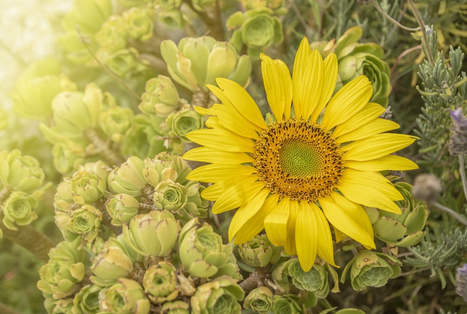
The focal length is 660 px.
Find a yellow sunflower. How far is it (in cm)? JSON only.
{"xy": [299, 158], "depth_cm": 46.5}
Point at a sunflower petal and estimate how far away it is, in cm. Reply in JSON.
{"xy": [300, 75], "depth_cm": 44.2}
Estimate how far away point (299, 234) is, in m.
0.411
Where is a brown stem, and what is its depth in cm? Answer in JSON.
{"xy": [103, 148], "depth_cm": 51.1}
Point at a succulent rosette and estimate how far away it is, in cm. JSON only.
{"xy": [204, 62], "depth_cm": 45.7}
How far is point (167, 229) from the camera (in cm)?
38.6
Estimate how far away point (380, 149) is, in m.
0.424
